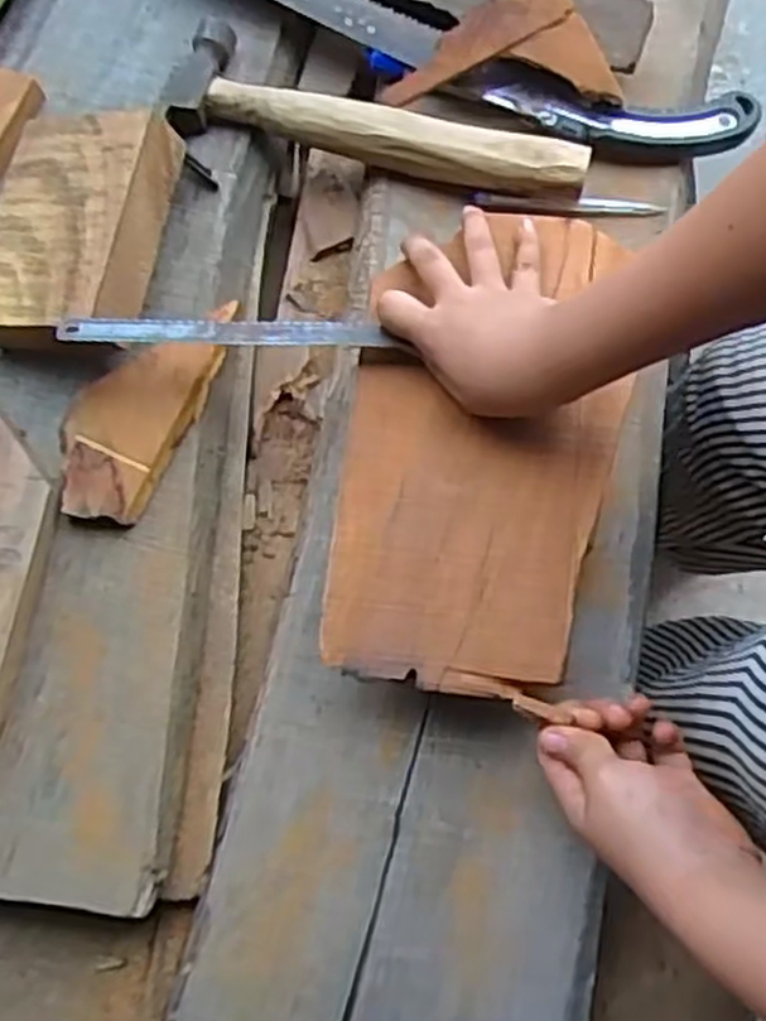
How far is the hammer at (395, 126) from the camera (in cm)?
67.4
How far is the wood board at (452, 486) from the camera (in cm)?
56.4
